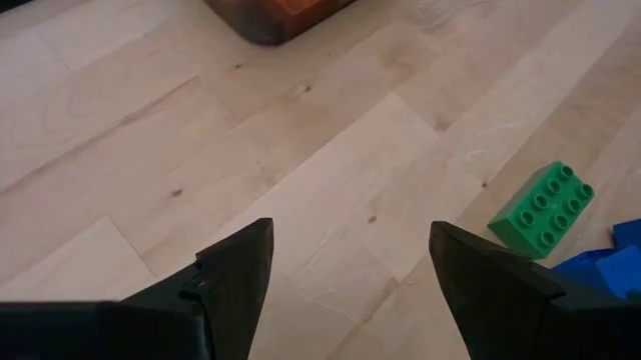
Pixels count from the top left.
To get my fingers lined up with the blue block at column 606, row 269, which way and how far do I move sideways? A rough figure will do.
Right by 15 centimeters.
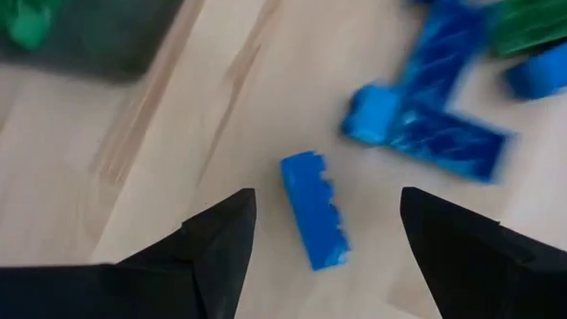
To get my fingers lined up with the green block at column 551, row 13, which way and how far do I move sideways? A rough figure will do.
Right by 14 centimeters.
